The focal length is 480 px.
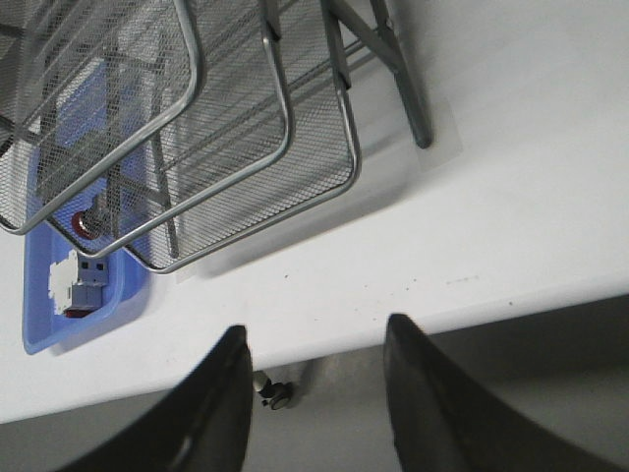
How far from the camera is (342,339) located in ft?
1.114

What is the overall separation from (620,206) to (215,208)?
316 millimetres

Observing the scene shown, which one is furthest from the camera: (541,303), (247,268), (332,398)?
(332,398)

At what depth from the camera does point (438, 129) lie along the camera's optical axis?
316mm

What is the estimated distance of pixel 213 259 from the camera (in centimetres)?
45.4

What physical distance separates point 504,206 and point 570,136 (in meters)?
0.050

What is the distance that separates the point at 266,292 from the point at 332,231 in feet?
0.264

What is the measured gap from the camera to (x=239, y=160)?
0.288 metres

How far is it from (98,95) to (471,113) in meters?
0.234

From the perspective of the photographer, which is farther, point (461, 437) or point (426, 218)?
point (426, 218)

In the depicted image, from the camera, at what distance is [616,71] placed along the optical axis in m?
0.254

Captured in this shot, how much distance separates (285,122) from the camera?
248 millimetres

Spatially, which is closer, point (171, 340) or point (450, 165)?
point (450, 165)

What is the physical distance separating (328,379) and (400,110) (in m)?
1.079

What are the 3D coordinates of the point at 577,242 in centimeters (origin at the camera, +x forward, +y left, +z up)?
(25.3, -13.8, -0.9)

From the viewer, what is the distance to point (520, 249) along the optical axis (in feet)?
0.889

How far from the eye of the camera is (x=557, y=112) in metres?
0.270

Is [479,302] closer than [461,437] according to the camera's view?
No

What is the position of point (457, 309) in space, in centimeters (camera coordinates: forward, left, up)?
(28.9, -8.7, -5.0)

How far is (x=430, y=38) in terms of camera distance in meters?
0.333

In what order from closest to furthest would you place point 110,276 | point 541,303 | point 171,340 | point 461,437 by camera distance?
point 461,437 < point 541,303 < point 171,340 < point 110,276

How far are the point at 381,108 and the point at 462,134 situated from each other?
0.068 meters

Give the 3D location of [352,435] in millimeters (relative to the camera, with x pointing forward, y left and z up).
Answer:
(1225, -103, -529)
